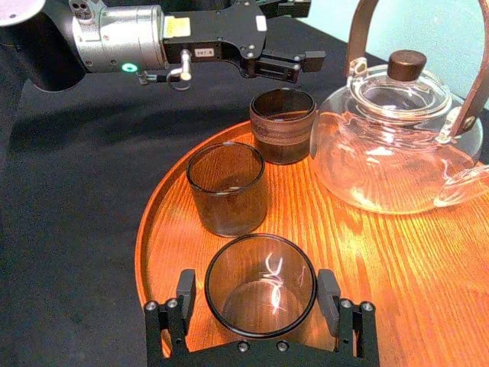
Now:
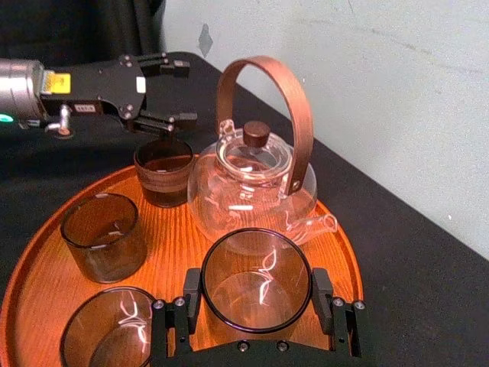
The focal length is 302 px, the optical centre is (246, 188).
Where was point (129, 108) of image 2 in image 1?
[251, 47]
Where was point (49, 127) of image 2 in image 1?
[171, 73]
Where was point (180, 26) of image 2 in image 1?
out of view
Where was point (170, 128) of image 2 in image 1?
[295, 67]
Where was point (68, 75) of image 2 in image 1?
[187, 18]
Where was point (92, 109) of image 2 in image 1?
[211, 53]
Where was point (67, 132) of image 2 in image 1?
[189, 77]
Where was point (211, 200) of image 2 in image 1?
[343, 146]
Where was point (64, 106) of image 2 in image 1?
[184, 51]
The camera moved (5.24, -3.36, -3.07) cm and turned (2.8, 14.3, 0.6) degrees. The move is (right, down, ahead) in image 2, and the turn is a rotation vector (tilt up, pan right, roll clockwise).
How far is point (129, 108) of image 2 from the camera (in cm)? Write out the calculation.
In image 1: (251, 47)
Lens distortion: small
Corrected for the turn = (251, 47) rotated by (-2.8, -14.3, -0.6) degrees = (174, 61)
Disparity in y = 61 − 108 = -47 px
Pixels from centre = 61 − 188 = -127 px
Depth = (focal length × move down − pixels from centre × move ahead) ÷ disparity = (302 × (-3.36) − (-127) × (-3.07)) ÷ (-47) = (-1014.72 − 389.89) ÷ (-47) = -1404.61 ÷ (-47) = 29.9 cm
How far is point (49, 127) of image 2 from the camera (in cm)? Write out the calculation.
In image 1: (171, 73)
Lens distortion: small
Corrected for the turn = (171, 73) rotated by (-2.8, -14.3, -0.6) degrees = (85, 80)
Disparity in y = 80 − 127 = -47 px
Pixels from centre = 80 − 188 = -108 px
Depth = (focal length × move down − pixels from centre × move ahead) ÷ disparity = (302 × (-3.36) − (-108) × (-3.07)) ÷ (-47) = (-1014.72 − 331.56) ÷ (-47) = -1346.28 ÷ (-47) = 28.6 cm
